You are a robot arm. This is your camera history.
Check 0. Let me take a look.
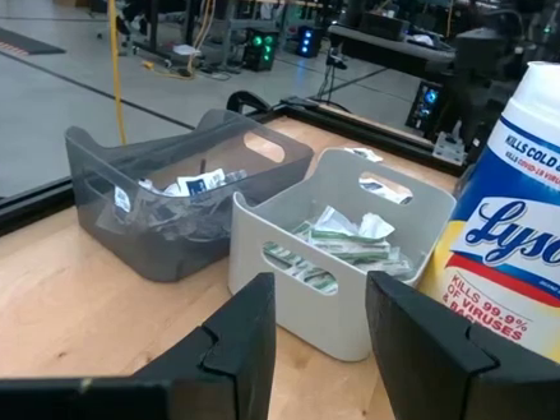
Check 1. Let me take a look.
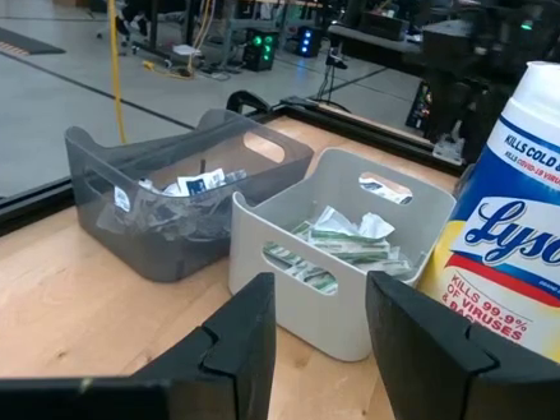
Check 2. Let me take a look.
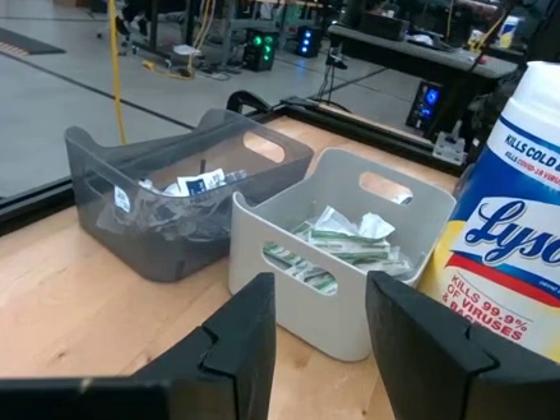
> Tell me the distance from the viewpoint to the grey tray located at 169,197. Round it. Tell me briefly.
Roughly 0.28 m.
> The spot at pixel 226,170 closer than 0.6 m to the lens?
yes
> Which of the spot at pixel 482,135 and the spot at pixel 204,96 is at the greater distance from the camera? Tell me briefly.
That would be the spot at pixel 204,96.
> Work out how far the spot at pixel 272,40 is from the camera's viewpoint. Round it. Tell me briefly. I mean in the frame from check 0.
3.97 m from the camera.
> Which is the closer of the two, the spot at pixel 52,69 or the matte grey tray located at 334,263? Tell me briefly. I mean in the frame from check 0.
The matte grey tray located at 334,263 sits closer.
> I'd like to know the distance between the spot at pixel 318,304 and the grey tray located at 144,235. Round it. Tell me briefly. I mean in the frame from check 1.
Close to 0.13 m.
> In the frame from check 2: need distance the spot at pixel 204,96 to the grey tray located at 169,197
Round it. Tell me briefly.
Estimated: 3.05 m.
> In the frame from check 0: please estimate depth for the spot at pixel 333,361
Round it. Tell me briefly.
Depth: 0.28 m.
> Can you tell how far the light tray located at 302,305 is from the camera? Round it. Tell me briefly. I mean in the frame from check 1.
Close to 0.28 m.
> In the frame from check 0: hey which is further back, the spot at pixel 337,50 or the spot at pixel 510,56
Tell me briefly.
The spot at pixel 337,50, by depth.
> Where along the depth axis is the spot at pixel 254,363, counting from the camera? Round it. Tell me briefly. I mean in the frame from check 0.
About 0.07 m.
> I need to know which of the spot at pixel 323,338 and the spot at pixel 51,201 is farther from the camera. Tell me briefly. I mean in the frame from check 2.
It would be the spot at pixel 51,201.
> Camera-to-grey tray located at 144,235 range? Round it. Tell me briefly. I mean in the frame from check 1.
The depth is 0.29 m.
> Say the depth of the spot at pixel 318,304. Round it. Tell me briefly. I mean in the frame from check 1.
Around 0.28 m.
